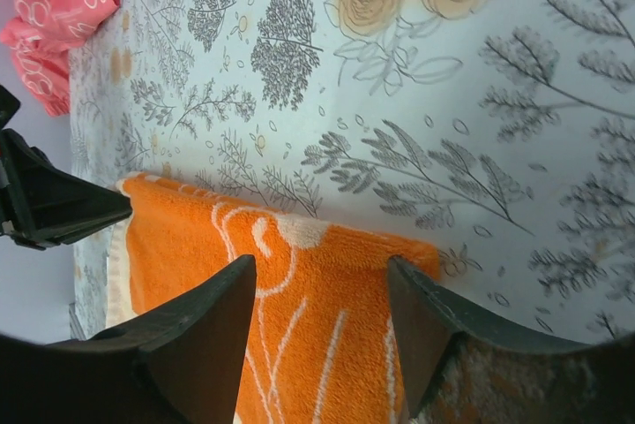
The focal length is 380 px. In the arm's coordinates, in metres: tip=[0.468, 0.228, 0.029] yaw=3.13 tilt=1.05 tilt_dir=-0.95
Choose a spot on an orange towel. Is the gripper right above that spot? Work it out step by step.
Orange towel: at (321, 373)
Spot straight below the gripper: (342, 256)
Error right in the picture ≈ -0.008 m
Error up in the picture ≈ -0.052 m
Picture right, in the arm's axes = (cos(yaw), sin(yaw)) = (cos(3.13), sin(3.13)) = (-1.000, 0.012)
Picture up, in the arm's axes = (-sin(yaw), cos(yaw)) = (-0.012, -1.000)
Move = error right * picture right + error up * picture up = -0.008 * (-1.000, 0.012) + (-0.052) * (-0.012, -1.000) = (0.009, 0.052) m
Target = tip + move = (0.468, 0.228) + (0.009, 0.052) = (0.477, 0.280) m
Distance to move = sqrt(0.009^2 + 0.052^2) = 0.053 m
Lined up (within 0.02 m)? 0.053 >= 0.02, so no
